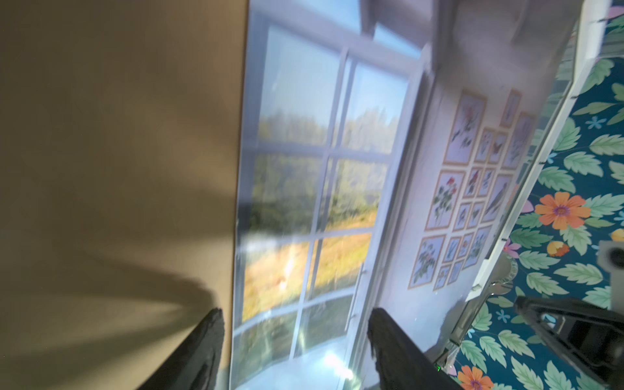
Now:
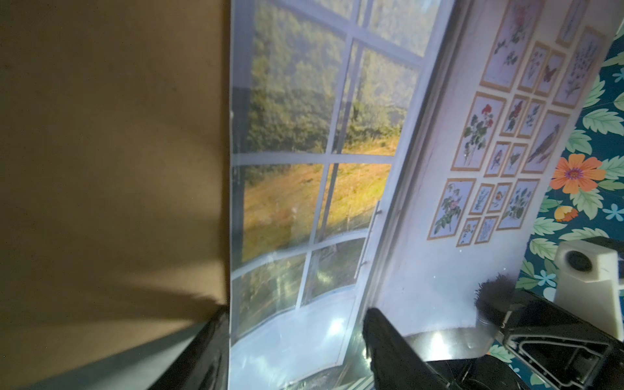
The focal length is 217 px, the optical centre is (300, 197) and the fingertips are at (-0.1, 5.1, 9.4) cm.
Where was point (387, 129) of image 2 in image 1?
[365, 208]
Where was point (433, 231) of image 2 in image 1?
[412, 281]
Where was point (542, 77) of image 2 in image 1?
[492, 151]
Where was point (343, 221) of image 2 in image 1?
[330, 282]
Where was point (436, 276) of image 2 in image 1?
[417, 318]
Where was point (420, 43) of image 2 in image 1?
[386, 146]
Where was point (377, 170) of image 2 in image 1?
[359, 238]
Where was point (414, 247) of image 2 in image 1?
[397, 297]
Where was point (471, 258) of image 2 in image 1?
[444, 297]
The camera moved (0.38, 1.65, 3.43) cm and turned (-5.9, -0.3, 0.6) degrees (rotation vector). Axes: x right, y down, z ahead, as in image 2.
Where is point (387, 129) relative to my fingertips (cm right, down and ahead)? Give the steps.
Match in image 1: (365, 208)
Lens distortion: small, but non-square pixels can throw off triangulation
Depth by eye ≈ 9.1 cm
Right of the camera = (x - centre x) × depth / focal length = (387 - 300) × 9.1 / 217 = 3.6 cm
Down from the camera = (y - centre y) × depth / focal length = (129 - 197) × 9.1 / 217 = -2.9 cm
Offset = (right, down, depth) - fingertips = (3.6, -2.9, 9.1) - (-0.1, 5.1, 9.4) = (3.7, -8.0, -0.3) cm
Between the fingers? no
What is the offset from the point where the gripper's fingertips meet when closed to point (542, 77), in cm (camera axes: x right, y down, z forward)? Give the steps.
Match in image 1: (492, 151)
Lens distortion: small, but non-square pixels can throw off triangulation
Depth by eye ≈ 11.5 cm
Right of the camera ≈ 12.9 cm
Down from the camera ≈ -6.0 cm
Offset = (right, down, depth) - fingertips = (12.9, -6.0, 11.5) - (-0.1, 5.1, 9.4) = (13.0, -11.1, 2.1) cm
Between the fingers? no
